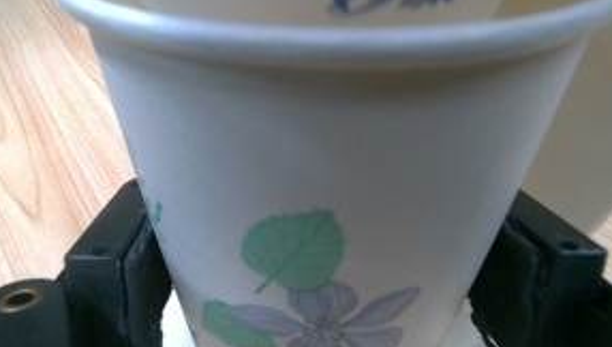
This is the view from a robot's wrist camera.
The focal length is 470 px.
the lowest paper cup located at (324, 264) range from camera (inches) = 2.2
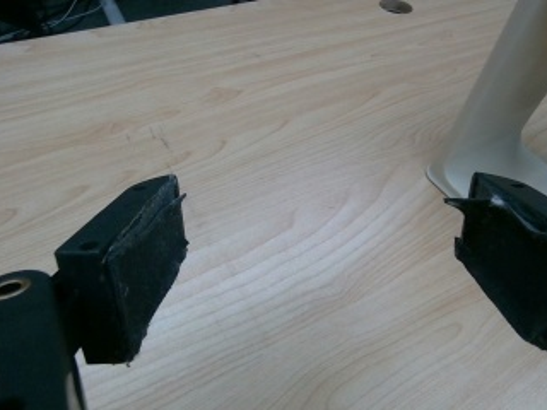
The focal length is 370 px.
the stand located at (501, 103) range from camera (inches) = 10.2
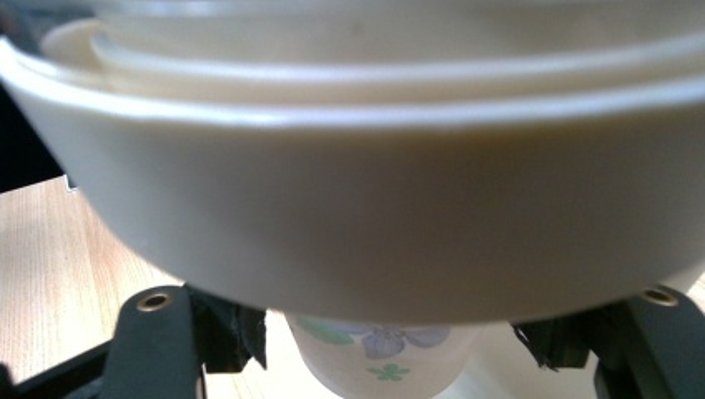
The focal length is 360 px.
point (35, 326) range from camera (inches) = 9.0
